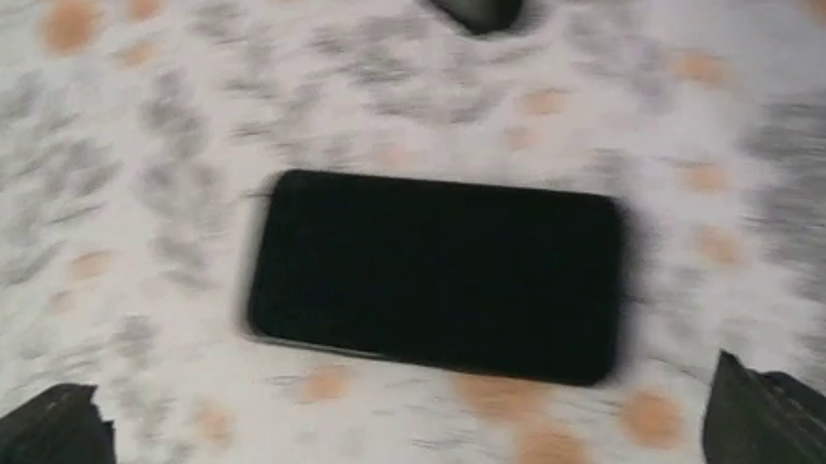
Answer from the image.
What forward distance along the tool axis separates the fingertips from the phone at [418, 272] in mm? Just the number. 186
What's the horizontal offset of the phone at [418, 272] from the tool tip in this view in mm? 3 left
